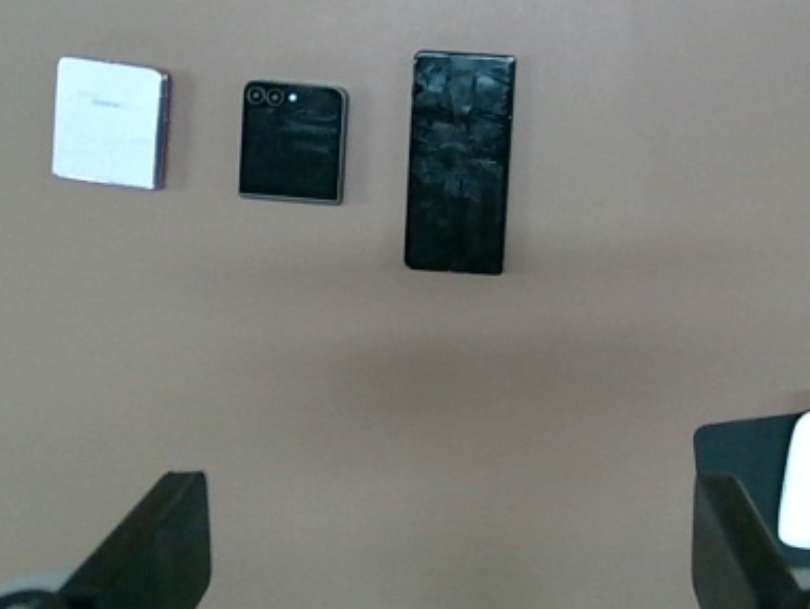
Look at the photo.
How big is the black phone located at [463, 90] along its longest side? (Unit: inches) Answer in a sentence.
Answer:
Measured along its longest side, the black phone located at [463, 90] is about 6.1 inches.
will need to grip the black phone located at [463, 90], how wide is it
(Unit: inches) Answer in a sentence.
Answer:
The width across the black phone located at [463, 90] works out to 2.7 inches.
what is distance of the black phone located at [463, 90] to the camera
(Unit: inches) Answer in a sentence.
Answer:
The depth at the black phone located at [463, 90] is 22.6 inches.
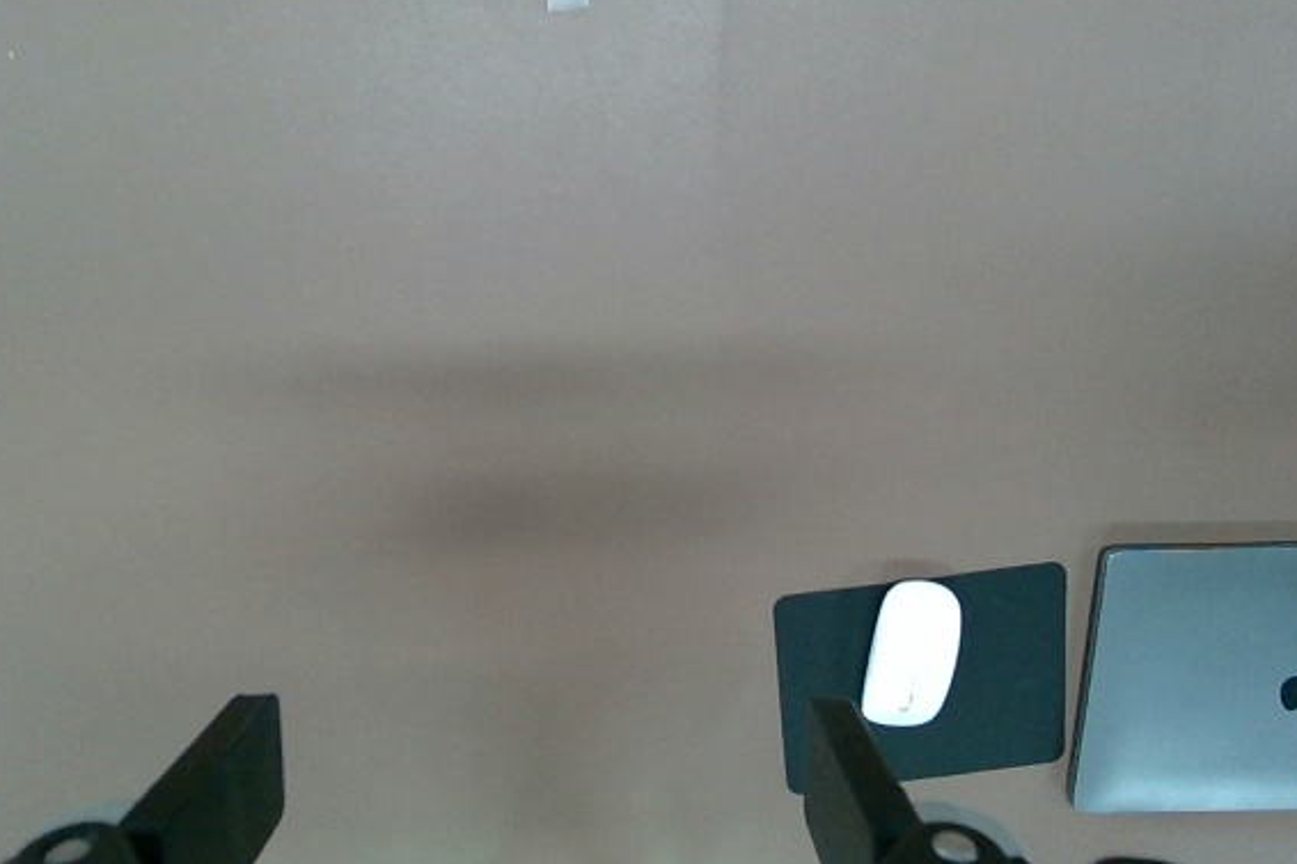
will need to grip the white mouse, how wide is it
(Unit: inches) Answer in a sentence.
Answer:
The width across the white mouse works out to 2.4 inches.
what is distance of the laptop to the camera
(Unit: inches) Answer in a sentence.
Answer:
The depth at the laptop is 25.1 inches.
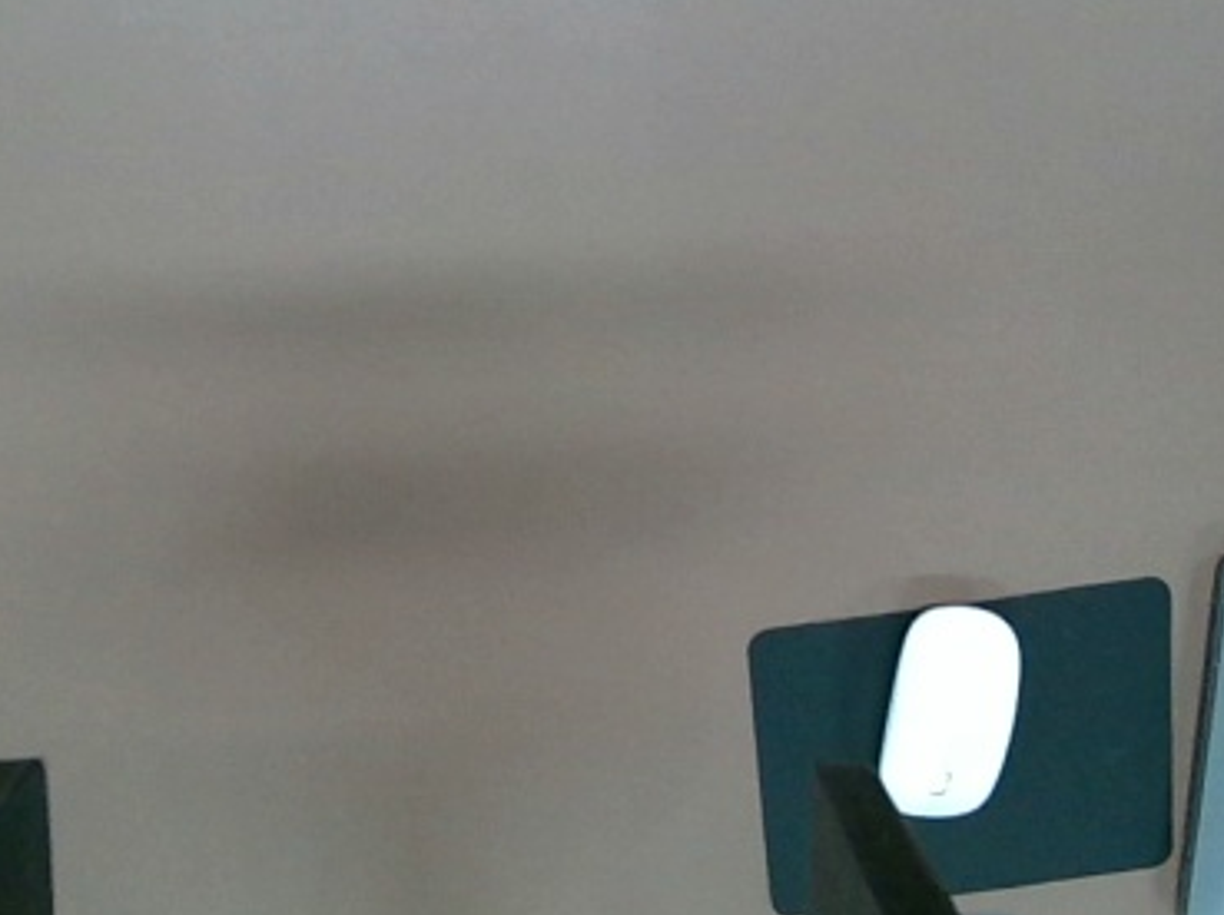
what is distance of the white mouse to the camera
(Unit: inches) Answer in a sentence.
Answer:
The depth at the white mouse is 23.9 inches.
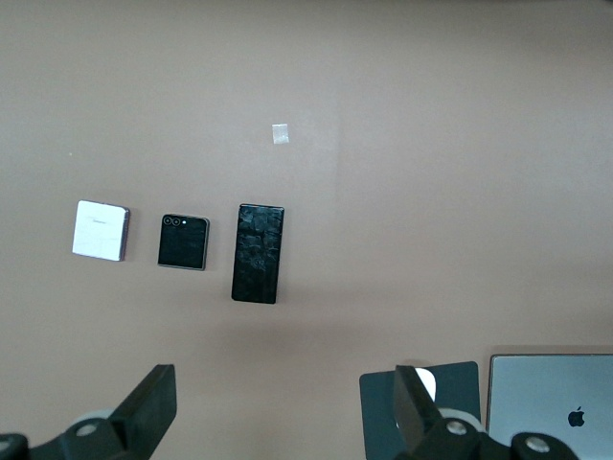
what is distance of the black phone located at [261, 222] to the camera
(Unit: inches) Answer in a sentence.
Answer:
The depth at the black phone located at [261, 222] is 23.3 inches.
